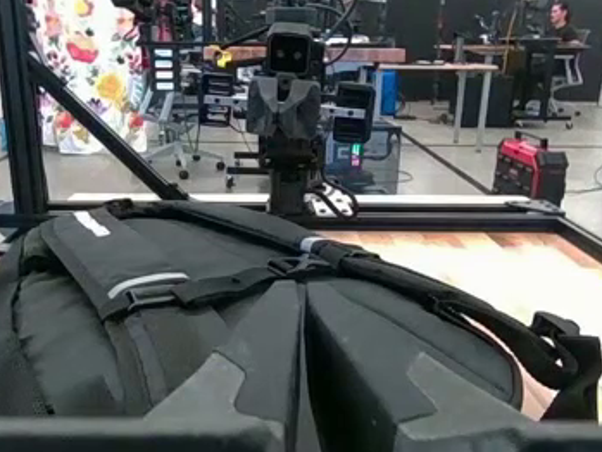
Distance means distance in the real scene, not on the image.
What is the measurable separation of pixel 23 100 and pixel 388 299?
0.55m

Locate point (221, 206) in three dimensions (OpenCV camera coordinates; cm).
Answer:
(-8.8, -2.2, 60.9)

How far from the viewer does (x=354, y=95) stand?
1.990ft

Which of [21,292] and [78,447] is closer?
[78,447]

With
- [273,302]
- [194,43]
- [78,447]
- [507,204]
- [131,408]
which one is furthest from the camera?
[194,43]

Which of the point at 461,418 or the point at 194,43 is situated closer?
the point at 461,418

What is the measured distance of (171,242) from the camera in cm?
49.6

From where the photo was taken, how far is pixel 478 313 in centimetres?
40.5

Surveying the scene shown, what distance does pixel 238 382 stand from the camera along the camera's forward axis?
0.07 metres

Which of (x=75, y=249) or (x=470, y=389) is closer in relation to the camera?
(x=470, y=389)

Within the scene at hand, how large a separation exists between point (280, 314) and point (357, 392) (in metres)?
0.02

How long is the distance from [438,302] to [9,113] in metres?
0.59

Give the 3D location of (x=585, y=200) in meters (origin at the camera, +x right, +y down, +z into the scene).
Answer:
(1.748, -0.157, 3.616)

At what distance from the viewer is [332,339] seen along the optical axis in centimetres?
8.3

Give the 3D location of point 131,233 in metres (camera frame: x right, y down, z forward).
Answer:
(-0.154, 0.007, 0.500)

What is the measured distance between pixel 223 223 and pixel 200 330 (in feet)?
0.76

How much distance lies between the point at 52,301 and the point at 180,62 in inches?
75.98

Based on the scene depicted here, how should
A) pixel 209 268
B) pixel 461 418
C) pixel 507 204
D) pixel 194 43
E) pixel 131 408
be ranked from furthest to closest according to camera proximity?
pixel 194 43 → pixel 507 204 → pixel 209 268 → pixel 131 408 → pixel 461 418

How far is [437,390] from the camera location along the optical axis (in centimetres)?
6.7

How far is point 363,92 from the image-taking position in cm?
60.5

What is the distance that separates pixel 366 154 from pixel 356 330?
3070 mm

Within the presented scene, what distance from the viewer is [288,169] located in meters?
0.76

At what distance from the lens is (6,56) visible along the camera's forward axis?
2.190 feet
